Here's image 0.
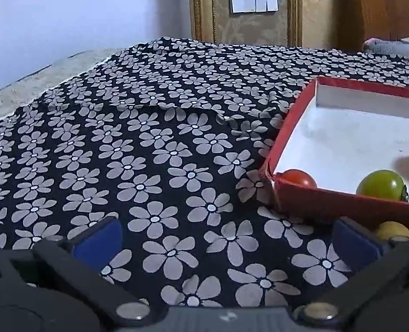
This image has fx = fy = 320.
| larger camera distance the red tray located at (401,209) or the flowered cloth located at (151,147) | The flowered cloth |
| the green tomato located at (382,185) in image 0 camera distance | 17.8 cm |
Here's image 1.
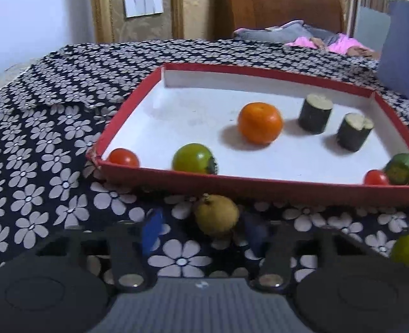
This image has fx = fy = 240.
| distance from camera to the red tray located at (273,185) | 15.3 cm |
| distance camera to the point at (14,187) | 17.7 cm |
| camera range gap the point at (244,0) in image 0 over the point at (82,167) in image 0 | 62.7 cm |
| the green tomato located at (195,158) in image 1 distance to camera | 17.1 cm |
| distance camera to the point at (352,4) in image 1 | 205.1 cm |
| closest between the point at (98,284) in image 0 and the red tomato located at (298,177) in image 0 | The point at (98,284) in image 0 |
